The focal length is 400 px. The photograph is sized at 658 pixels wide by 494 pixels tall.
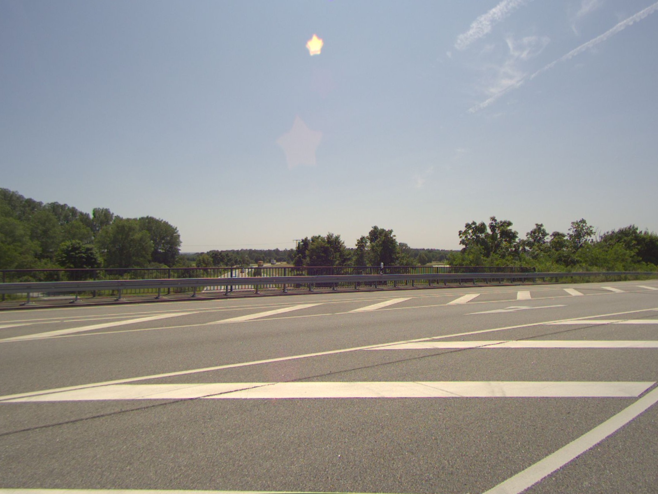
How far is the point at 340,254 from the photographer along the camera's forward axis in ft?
153

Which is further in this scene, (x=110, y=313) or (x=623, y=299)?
(x=623, y=299)

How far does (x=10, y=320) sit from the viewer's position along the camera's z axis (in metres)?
8.77

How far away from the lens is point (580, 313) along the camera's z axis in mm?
10449

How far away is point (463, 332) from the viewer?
24.9ft

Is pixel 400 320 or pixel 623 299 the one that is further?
pixel 623 299

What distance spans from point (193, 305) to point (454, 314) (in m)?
7.38

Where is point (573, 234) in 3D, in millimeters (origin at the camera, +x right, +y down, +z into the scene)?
(26991, -1332, 46390)

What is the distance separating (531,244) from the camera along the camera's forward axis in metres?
44.1

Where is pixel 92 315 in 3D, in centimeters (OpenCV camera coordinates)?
(-582, 162, 964)

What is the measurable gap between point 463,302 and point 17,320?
39.2 ft

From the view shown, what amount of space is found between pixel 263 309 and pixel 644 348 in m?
8.03

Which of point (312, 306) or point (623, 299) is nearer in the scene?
point (312, 306)

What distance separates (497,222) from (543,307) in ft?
94.3

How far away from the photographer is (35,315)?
958cm

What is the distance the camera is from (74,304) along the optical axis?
39.2ft

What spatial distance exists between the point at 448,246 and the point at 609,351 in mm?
29685

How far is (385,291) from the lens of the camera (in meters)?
17.2

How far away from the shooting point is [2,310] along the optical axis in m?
10.6

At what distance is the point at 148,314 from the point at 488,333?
7.82m

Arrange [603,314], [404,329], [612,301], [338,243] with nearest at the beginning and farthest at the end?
[404,329] → [603,314] → [612,301] → [338,243]

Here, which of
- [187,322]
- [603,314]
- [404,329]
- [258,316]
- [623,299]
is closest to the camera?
[404,329]

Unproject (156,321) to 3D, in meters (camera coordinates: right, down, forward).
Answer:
(-3.84, 1.60, 8.81)
